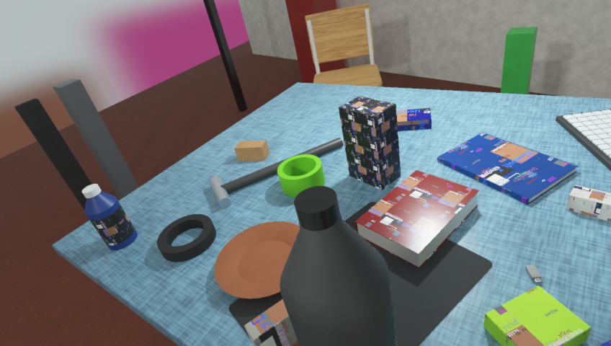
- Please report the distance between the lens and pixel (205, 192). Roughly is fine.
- approx. 882mm
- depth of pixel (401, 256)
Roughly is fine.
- approx. 589mm
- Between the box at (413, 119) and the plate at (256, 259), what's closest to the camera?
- the plate
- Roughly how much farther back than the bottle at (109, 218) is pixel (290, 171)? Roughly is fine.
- approx. 116mm
